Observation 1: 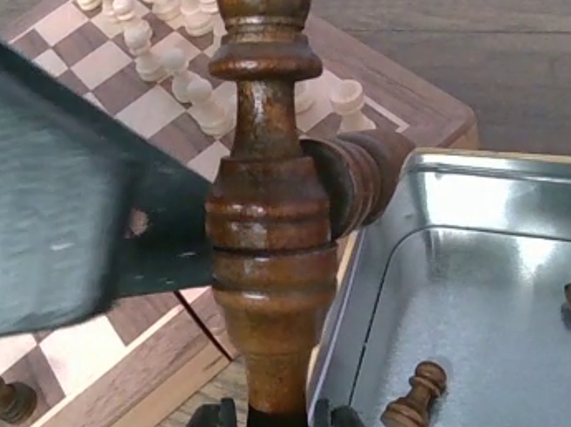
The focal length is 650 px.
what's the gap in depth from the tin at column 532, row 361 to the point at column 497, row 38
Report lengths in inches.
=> About 3.7 in.
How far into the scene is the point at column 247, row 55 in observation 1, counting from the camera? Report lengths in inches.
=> Close to 3.1 in.
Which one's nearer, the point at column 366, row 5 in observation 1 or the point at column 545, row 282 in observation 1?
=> The point at column 545, row 282 in observation 1, by the look of it.
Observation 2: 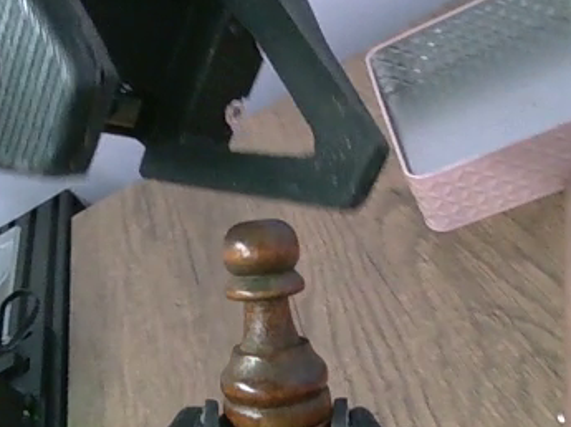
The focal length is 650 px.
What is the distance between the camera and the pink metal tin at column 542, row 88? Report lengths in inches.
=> 18.7 in, roughly.
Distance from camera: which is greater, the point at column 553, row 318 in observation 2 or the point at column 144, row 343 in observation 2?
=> The more distant is the point at column 144, row 343 in observation 2.
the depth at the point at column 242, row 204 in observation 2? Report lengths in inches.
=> It's roughly 21.3 in from the lens.
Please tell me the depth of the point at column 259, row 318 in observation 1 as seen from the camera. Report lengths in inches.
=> The depth is 3.2 in.
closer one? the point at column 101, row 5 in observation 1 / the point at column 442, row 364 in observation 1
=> The point at column 442, row 364 in observation 1 is nearer the lens.
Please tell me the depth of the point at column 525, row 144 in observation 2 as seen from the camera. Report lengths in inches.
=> 14.9 in.
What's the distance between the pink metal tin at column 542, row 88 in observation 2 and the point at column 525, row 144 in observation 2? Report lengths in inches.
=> That's roughly 4.7 in.
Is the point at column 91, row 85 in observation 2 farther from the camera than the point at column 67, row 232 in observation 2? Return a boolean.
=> false
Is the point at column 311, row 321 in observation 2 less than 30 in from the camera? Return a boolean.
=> true
